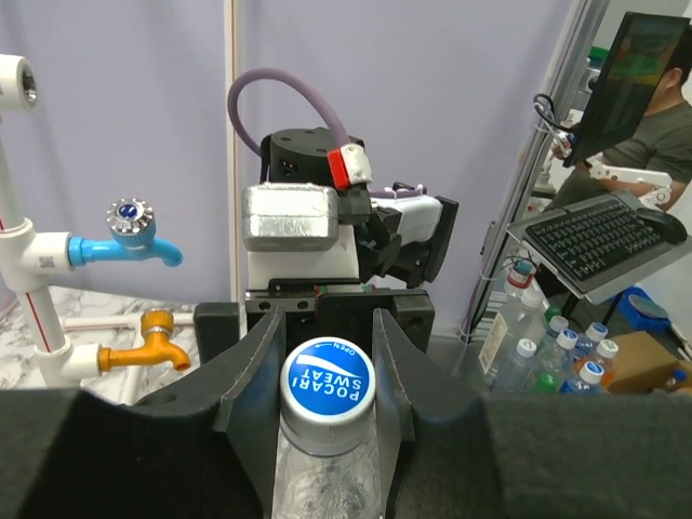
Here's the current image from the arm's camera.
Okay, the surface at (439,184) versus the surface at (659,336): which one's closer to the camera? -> The surface at (439,184)
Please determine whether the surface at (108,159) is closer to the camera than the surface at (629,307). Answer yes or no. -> Yes
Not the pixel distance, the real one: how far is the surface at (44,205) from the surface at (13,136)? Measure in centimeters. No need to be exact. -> 15 centimetres
